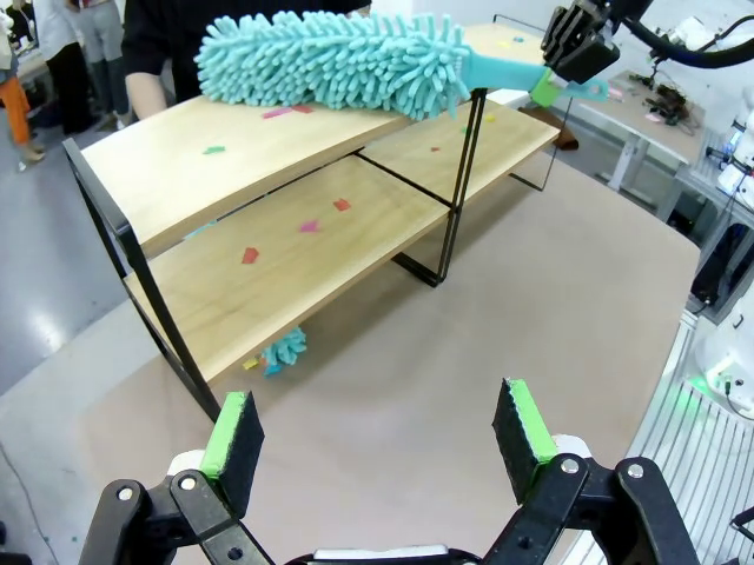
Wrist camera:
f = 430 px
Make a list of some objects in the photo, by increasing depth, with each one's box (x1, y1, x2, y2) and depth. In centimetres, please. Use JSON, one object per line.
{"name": "red paper scrap", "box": [242, 247, 259, 265], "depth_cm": 50.4}
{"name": "red paper scrap", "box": [299, 220, 319, 233], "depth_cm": 54.5}

